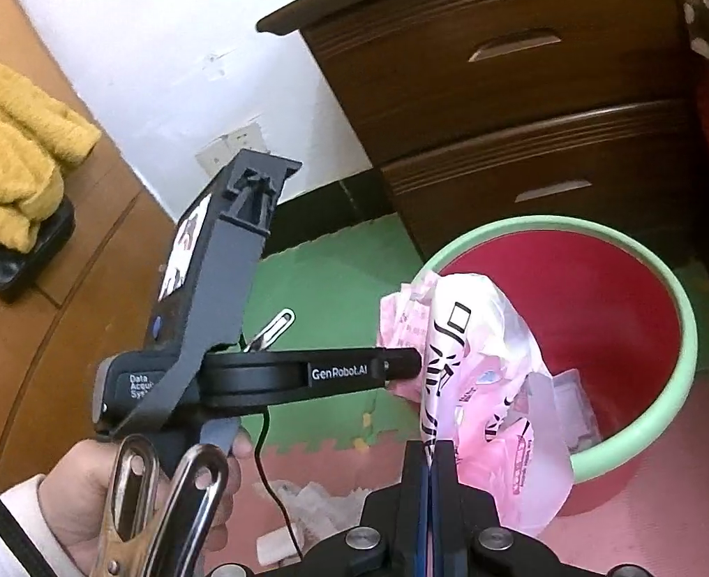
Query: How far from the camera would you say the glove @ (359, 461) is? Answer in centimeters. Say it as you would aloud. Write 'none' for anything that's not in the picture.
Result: none
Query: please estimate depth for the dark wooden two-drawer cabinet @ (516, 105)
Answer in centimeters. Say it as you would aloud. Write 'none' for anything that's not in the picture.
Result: Forty-two centimetres.
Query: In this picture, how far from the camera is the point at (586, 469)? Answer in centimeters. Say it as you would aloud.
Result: Twenty-one centimetres.
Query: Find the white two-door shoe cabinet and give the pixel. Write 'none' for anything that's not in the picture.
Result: none
